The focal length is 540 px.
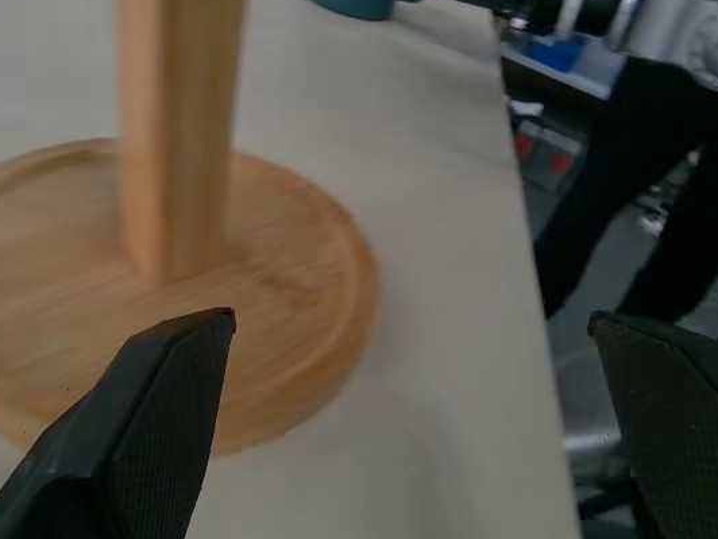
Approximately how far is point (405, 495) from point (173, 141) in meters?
0.104

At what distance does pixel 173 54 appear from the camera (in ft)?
0.368

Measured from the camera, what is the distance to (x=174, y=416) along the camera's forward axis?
2.88 inches

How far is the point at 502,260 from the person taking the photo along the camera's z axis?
23.1cm

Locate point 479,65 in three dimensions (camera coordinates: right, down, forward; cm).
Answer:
(9.8, -16.5, 43.3)

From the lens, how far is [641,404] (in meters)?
0.084

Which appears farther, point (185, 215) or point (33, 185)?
point (33, 185)

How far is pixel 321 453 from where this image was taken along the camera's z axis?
0.449 ft

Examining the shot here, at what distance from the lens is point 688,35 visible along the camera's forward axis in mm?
338

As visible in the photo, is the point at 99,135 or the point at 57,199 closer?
the point at 57,199

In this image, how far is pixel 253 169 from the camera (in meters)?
0.205

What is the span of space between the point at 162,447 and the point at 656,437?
0.235 ft

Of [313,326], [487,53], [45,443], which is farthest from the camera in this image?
[487,53]

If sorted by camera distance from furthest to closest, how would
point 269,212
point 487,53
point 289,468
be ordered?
point 487,53 → point 269,212 → point 289,468

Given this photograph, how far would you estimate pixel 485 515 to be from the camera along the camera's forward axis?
136 millimetres

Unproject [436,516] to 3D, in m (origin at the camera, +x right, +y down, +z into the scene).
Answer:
(0.020, 0.062, 0.132)

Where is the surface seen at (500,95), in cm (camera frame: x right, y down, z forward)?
(10.4, -12.8, 39.3)

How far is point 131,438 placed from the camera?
2.42 inches

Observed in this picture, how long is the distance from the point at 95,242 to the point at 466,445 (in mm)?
123

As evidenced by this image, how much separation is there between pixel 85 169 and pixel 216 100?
8.1 cm

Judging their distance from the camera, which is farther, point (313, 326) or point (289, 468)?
point (313, 326)

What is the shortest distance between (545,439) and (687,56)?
0.309 metres

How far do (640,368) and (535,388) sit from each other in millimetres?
95
